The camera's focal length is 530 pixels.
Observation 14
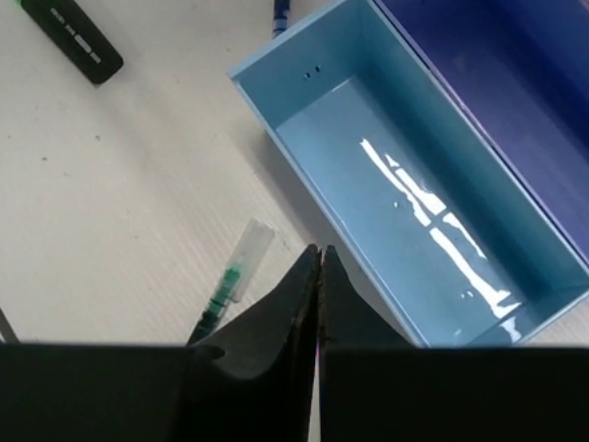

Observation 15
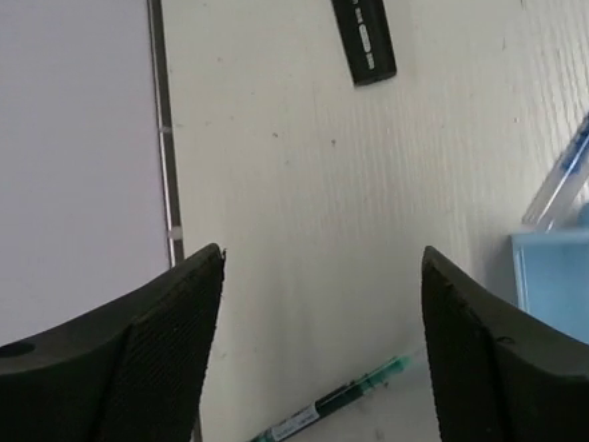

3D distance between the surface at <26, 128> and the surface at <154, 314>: 32 cm
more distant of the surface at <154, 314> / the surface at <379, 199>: The surface at <379, 199>
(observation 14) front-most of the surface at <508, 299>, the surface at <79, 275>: The surface at <508, 299>
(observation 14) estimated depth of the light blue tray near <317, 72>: 27 cm
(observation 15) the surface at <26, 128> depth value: 37 cm
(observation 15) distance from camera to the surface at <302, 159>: 29 cm
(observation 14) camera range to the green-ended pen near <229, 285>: 29 cm
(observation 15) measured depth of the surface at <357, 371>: 28 cm
